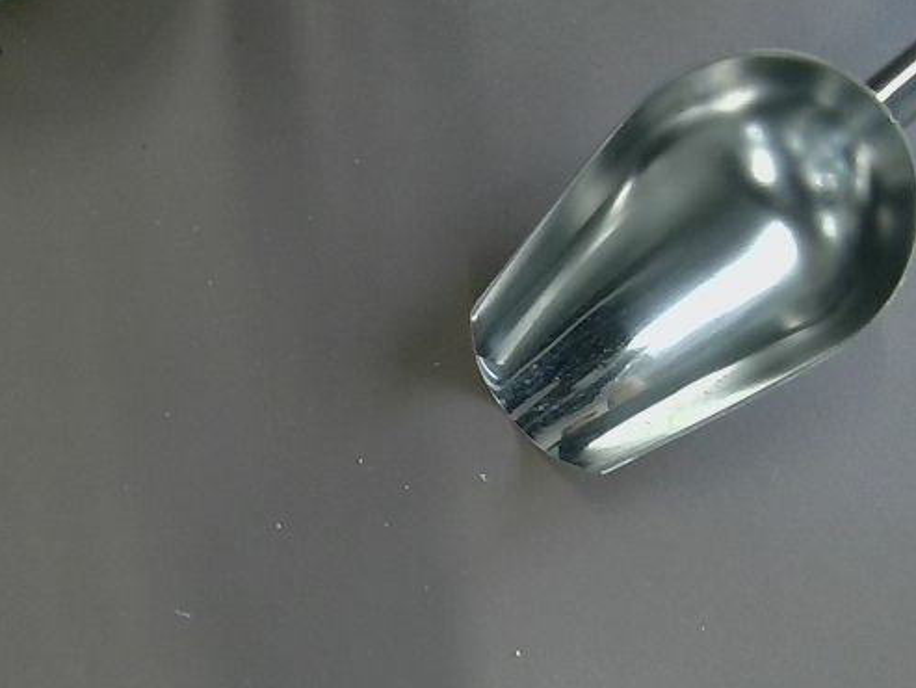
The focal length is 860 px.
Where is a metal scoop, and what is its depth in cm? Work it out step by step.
Pixel: (706, 315)
Edge pixels: (686, 74), (898, 286)
Span in the image = √((898 − 686)² + (286 − 74)²) = 300 px
Actual span ≈ 9.3 cm
Distance = focal length × actual span / span in the image = 860 × 9.3 / 300 = 26.7 cm
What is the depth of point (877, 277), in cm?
27.0
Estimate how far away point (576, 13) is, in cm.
30.1
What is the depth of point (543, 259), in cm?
27.9
